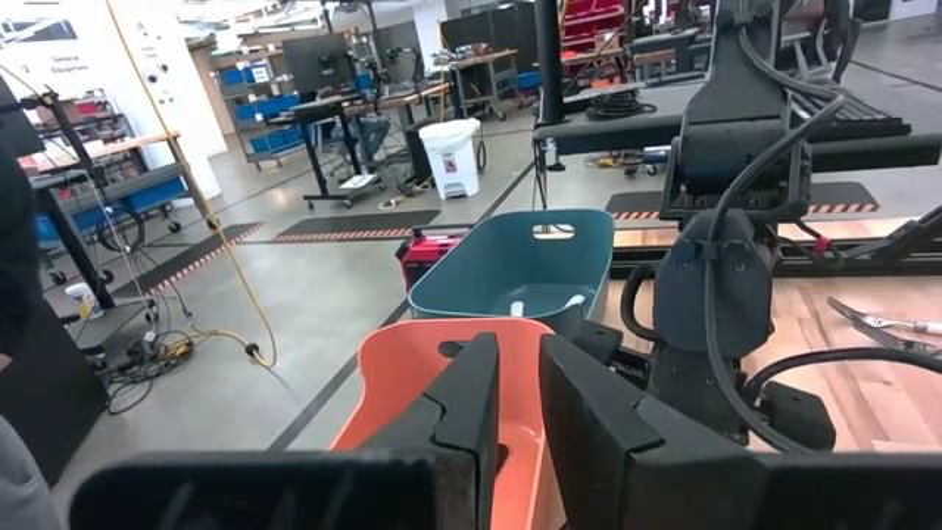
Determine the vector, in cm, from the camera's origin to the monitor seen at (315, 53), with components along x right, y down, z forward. (-135.0, -182.4, 400.8)
